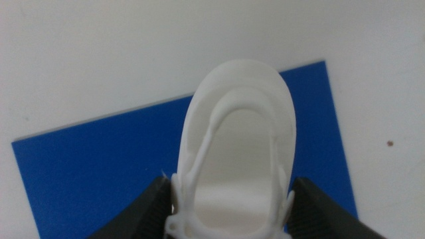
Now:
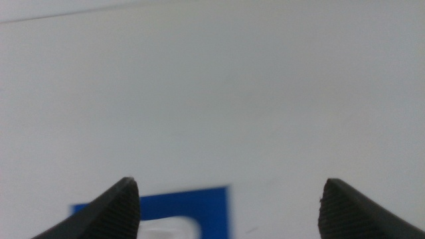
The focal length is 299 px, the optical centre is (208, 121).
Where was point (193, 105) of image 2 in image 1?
out of view
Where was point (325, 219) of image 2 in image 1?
on the gripper
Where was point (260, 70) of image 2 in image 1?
out of view
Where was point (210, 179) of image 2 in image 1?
[264, 56]
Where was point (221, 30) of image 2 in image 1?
out of view
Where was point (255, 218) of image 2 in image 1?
[369, 124]
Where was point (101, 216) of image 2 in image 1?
on the gripper
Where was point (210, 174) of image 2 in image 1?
[263, 44]
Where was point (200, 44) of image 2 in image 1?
out of view
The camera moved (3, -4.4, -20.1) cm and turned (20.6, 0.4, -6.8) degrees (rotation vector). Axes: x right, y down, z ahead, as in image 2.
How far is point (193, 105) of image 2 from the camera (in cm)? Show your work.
Match in image 1: out of view, so can't triangulate
Depth by eye ≈ 41.4 cm
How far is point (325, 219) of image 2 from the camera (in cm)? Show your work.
Match in image 1: it moves with the camera, so can't triangulate
Depth by eye ≈ 11.3 cm
